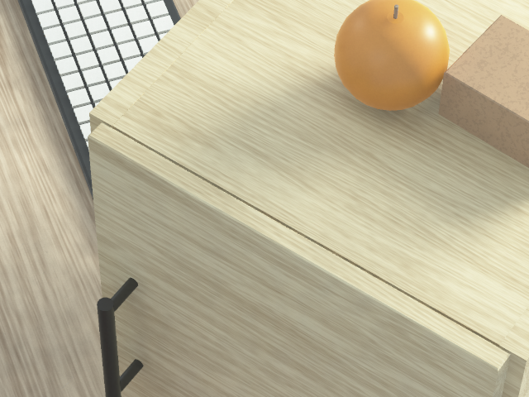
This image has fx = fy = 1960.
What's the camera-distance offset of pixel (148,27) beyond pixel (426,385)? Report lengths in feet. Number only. 1.9
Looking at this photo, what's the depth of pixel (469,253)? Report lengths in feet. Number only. 3.8
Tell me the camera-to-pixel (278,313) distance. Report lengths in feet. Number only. 4.0
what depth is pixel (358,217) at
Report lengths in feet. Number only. 3.8
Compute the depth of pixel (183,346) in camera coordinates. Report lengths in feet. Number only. 4.3
